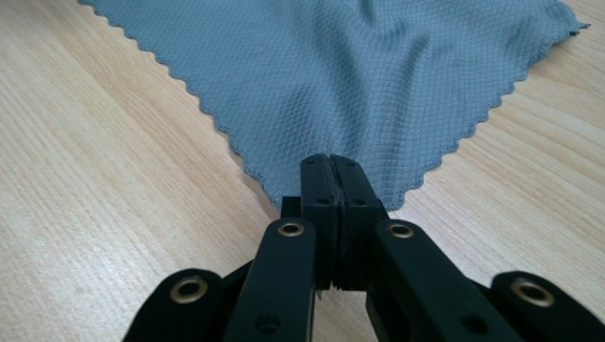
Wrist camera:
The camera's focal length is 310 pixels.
Question: Quick check: how far is the cloth at column 336, row 86 from the spot at column 143, row 144? Tell me briefly.
Answer: 93 mm or so.

Question: am i right that the spot at column 140, row 81 is further from camera than the spot at column 243, row 188
Answer: yes

Question: What's the z-distance of the cloth at column 336, row 86 from the camera? Tell me briefly.
Answer: Maybe 153 mm.

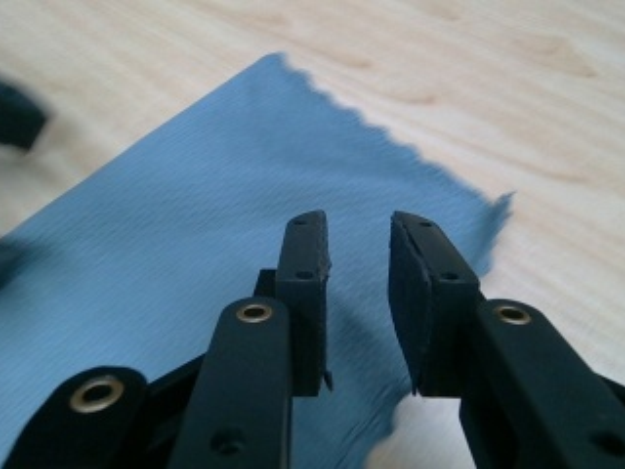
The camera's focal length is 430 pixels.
Question: Quick check: how far is the cloth at column 153, row 255 from the spot at column 159, row 81? Tell me briefly.
Answer: 83 mm or so.

Question: am i right that the cloth at column 153, row 255 is further from camera than the spot at column 159, row 81
Answer: no

Question: What's the z-distance of the spot at column 325, row 419 from the camera? Tell me briefly.
Answer: Maybe 110 mm.

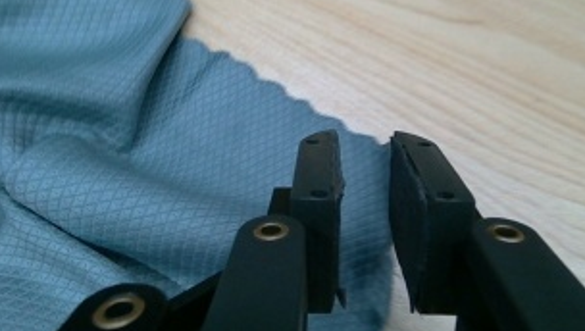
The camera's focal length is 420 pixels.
Question: Quick check: how far is the cloth at column 68, row 116 from the spot at column 547, row 287? Tell me briefly.
Answer: 138 mm or so.

Question: am i right that the spot at column 64, row 264 is further from camera than the cloth at column 68, row 116
Answer: no

Question: What's the z-distance of the spot at column 547, row 287 from the camera? Tell me briefly.
Answer: Maybe 55 mm.

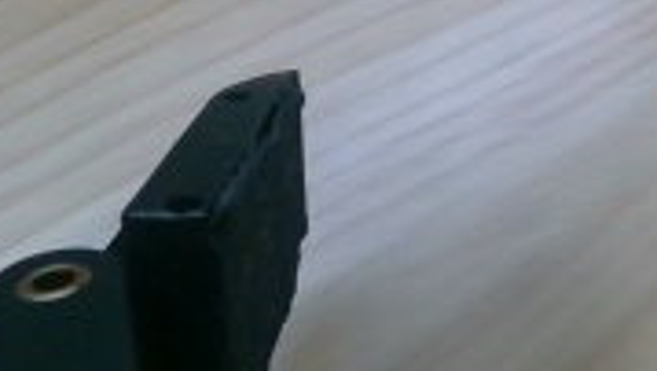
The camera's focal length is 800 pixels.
Question: Quick check: how far is the spot at column 45, row 181 from the spot at column 592, row 181? Tell me briefly.
Answer: 89 mm or so.

Question: What's the z-distance of the spot at column 592, row 181 from the camera? Tell me briefly.
Answer: Maybe 130 mm.

